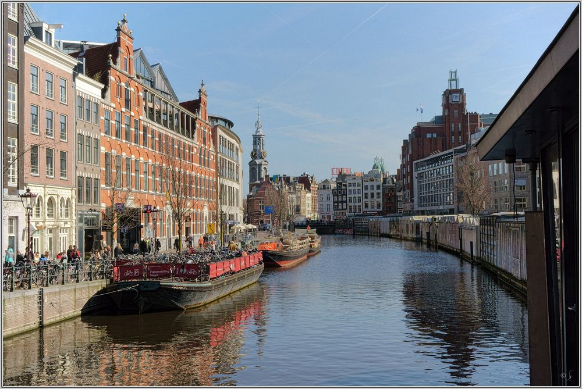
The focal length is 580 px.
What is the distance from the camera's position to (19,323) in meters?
22.2

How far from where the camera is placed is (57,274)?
25734 mm

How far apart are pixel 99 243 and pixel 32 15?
19038 millimetres

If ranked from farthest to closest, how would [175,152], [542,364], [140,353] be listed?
[175,152] → [140,353] → [542,364]

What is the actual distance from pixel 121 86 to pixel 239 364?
3639 cm

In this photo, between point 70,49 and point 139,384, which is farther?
point 70,49

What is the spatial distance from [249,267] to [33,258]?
48.5 feet

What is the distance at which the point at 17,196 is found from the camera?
33.2m

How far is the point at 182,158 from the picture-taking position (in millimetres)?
65500

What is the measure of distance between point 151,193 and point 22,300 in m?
33.9

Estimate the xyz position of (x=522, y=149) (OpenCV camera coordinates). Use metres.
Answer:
(4.18, -0.81, 10.50)

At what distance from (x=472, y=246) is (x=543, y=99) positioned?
5126 cm

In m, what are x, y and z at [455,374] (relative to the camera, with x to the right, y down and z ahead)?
(4.91, 5.37, 17.33)

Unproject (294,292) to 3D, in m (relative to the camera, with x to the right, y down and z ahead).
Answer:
(0.20, 6.23, 36.78)

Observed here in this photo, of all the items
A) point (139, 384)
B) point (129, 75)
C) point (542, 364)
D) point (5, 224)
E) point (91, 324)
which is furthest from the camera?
point (129, 75)

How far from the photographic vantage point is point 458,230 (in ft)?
225

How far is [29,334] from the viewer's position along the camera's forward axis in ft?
73.4

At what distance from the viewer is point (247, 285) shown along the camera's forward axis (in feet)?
128

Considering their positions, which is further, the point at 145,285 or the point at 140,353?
the point at 145,285

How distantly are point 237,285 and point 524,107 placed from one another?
2999cm

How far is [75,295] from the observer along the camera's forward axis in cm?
2614

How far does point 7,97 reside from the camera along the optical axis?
108 ft

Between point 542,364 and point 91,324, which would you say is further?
point 91,324
